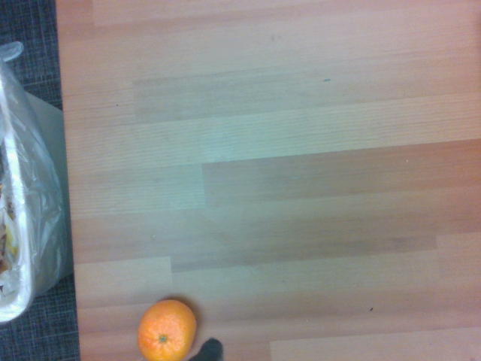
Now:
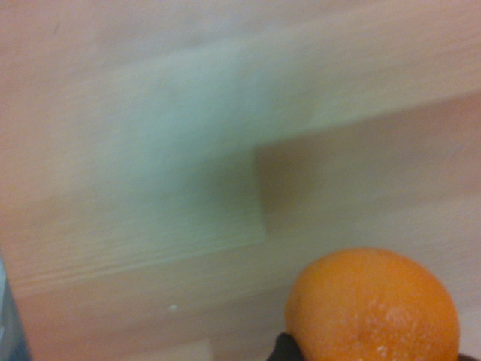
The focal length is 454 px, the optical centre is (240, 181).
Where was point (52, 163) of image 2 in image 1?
[107, 153]
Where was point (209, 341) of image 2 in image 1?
[168, 258]
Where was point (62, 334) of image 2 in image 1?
[91, 243]
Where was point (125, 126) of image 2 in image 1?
[146, 140]
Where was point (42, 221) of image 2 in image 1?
[95, 181]
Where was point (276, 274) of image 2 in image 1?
[209, 226]
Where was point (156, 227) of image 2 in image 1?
[152, 192]
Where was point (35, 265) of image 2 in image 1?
[87, 203]
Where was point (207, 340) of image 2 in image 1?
[167, 257]
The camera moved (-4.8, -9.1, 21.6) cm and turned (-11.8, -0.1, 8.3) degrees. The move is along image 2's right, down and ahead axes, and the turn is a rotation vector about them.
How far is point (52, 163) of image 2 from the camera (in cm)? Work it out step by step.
In image 1: (107, 153)
Lens distortion: small
Without the rotation = (107, 153) rotated by (11.8, 0.1, -8.3) degrees = (94, 77)
Disparity in y = 77 - 163 = -86 px
Pixels from centre = 77 - 181 = -104 px
Depth = (focal length * move down - pixels from centre * move ahead) / disparity = (454 * (-9.1) - (-104) * 21.6) / (-86) = (-4131.4 - (-2246.4)) / (-86) = -1885 / (-86) = 21.9 cm
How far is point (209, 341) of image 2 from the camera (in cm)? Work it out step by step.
In image 1: (168, 258)
Lens distortion: small
Without the rotation = (168, 258) rotated by (11.8, 0.1, -8.3) degrees = (175, 173)
Disparity in y = 173 - 341 = -168 px
Pixels from centre = 173 - 181 = -8 px
Depth = (focal length * move down - pixels from centre * move ahead) / disparity = (454 * (-9.1) - (-8) * 21.6) / (-168) = (-4131.4 - (-172.8)) / (-168) = -3958.6 / (-168) = 23.6 cm
